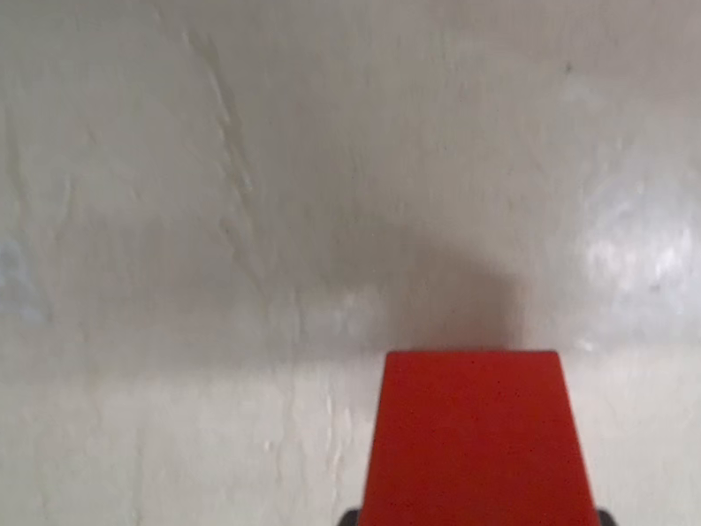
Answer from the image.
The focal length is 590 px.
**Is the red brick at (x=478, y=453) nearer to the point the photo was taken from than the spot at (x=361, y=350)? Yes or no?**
yes

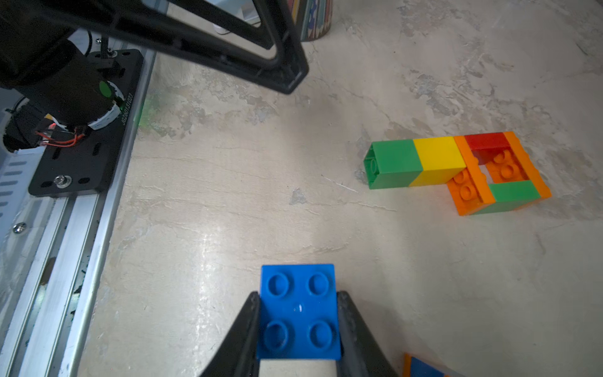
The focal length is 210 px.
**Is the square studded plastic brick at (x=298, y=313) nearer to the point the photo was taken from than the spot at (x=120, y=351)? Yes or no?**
yes

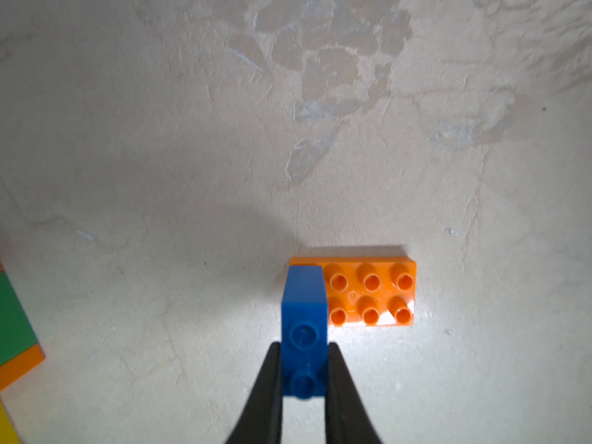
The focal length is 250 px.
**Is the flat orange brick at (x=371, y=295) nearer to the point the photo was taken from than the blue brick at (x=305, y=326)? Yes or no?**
no

